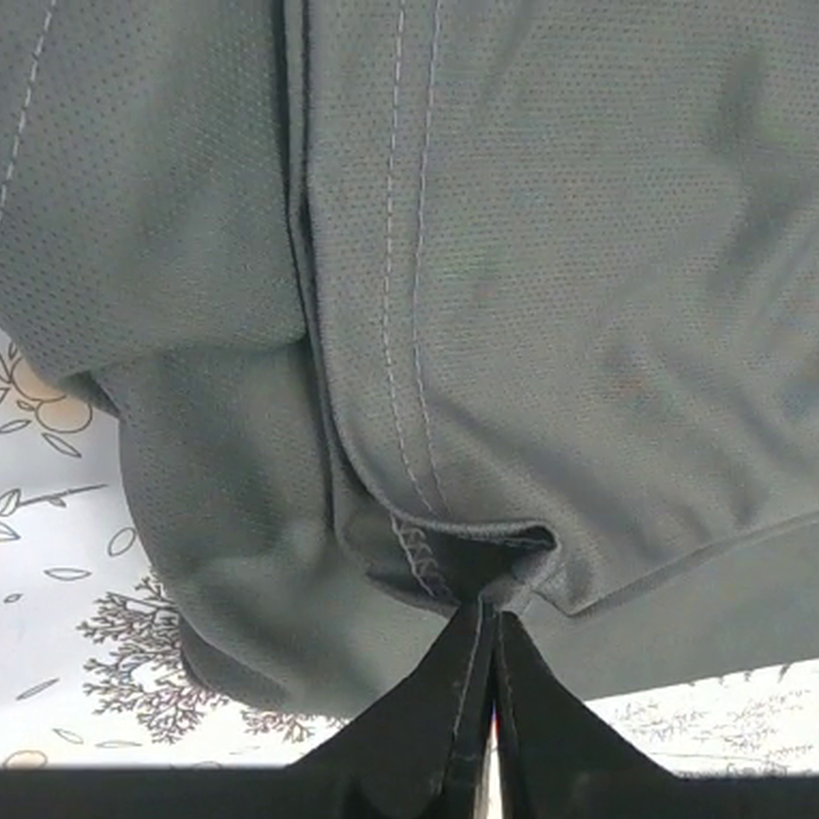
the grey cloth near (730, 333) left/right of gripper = right
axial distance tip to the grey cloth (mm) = 72
